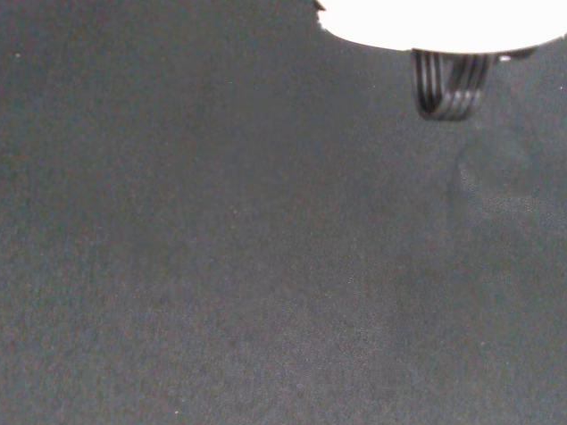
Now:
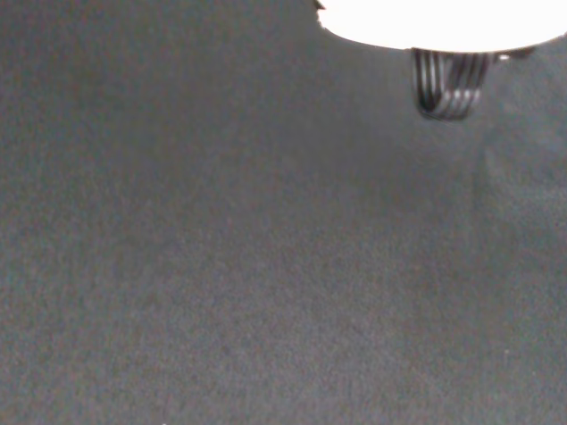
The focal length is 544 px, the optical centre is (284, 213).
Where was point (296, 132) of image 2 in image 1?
[291, 148]
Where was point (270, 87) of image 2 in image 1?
[268, 110]
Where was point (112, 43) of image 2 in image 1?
[129, 73]
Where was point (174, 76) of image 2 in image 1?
[184, 101]
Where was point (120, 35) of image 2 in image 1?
[136, 66]
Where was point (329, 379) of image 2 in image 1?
[324, 368]
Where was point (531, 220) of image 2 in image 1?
[501, 225]
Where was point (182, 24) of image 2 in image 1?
[191, 56]
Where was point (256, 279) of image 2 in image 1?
[257, 278]
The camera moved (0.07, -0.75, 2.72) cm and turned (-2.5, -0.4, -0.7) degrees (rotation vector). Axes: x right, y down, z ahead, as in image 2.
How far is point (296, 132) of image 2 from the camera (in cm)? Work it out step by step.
In image 1: (291, 148)
Lens distortion: small
Without the rotation = (291, 148) rotated by (2.5, 0.4, 0.7) degrees = (296, 124)
Parallax in y = 124 - 132 = -8 px, too small to triangulate
Estimated depth: about 21.1 cm
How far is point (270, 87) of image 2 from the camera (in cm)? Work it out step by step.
In image 1: (268, 110)
Lens distortion: small
Without the rotation = (268, 110) rotated by (2.5, 0.4, 0.7) degrees = (273, 85)
Parallax in x = 273 - 270 = 3 px, too small to triangulate
Estimated depth: about 20.9 cm
